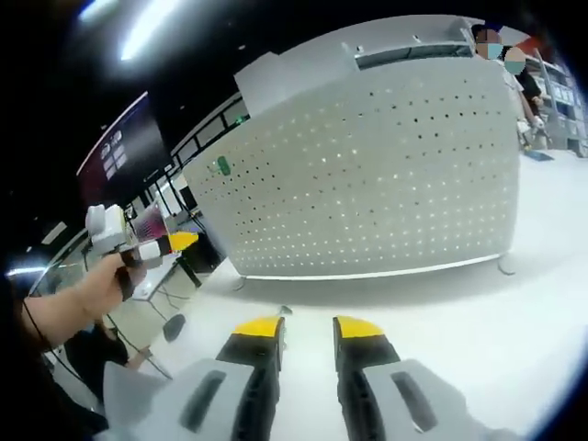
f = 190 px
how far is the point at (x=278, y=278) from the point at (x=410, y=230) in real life 34.9 cm
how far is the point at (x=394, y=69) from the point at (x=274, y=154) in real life 24.3 cm
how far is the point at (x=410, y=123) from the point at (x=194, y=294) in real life 76.3 cm
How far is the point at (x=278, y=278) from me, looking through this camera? 50.3 cm
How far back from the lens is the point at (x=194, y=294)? 58.2 cm
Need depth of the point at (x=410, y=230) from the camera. 30.3 cm
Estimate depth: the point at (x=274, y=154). 31.9 cm
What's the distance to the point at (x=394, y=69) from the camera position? 18.2 cm
